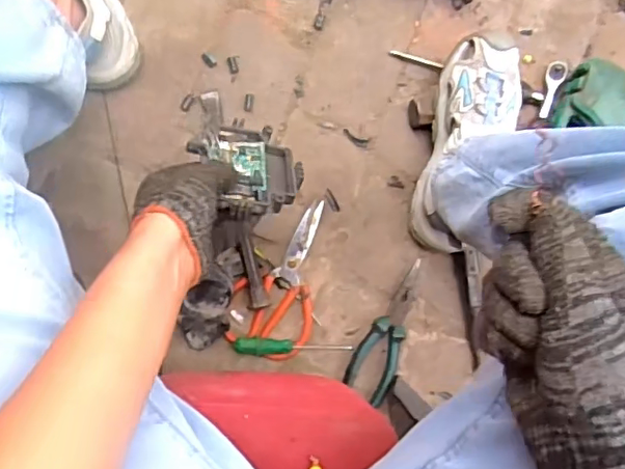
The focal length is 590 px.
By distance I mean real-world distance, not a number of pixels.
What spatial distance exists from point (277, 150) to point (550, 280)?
1.055 ft

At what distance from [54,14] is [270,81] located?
10.09 inches

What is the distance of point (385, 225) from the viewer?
2.510ft

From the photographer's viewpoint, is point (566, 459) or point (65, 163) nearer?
point (566, 459)

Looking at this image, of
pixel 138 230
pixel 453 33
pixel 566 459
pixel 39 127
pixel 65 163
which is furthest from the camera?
pixel 453 33

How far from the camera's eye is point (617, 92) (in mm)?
801

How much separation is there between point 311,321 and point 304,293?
0.036 meters

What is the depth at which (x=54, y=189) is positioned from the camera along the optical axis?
2.372 feet

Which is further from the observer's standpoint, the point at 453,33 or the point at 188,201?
the point at 453,33

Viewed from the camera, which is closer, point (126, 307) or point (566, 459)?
point (566, 459)

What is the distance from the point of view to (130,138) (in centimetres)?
73.3

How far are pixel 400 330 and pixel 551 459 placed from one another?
1.545 feet

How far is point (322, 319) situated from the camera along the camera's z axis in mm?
752

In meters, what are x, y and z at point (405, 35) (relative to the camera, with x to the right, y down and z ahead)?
(0.125, -0.267, 0.796)

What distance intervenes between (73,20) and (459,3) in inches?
19.43

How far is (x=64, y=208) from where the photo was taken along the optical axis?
0.725 meters

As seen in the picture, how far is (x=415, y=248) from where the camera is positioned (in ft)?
2.505

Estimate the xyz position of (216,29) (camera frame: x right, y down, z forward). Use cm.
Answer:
(-11.9, -25.5, 73.8)

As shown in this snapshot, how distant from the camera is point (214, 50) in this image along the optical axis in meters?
0.740

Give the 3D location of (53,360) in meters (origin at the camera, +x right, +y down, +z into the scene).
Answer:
(-0.145, 0.070, 0.332)

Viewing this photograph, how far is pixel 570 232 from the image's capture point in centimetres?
28.7

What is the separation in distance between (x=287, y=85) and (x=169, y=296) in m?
0.433

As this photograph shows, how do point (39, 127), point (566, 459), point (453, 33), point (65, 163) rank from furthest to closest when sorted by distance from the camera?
point (453, 33) → point (65, 163) → point (39, 127) → point (566, 459)
